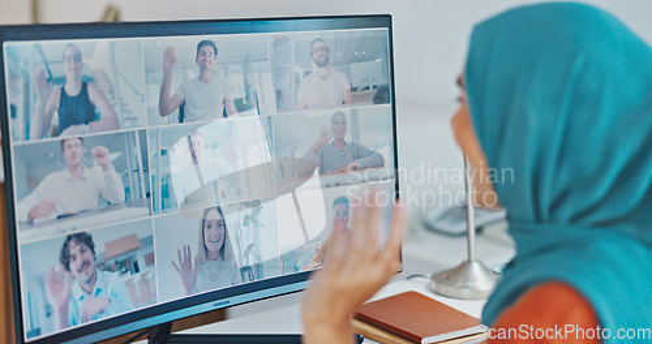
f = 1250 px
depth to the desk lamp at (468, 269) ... 215 cm
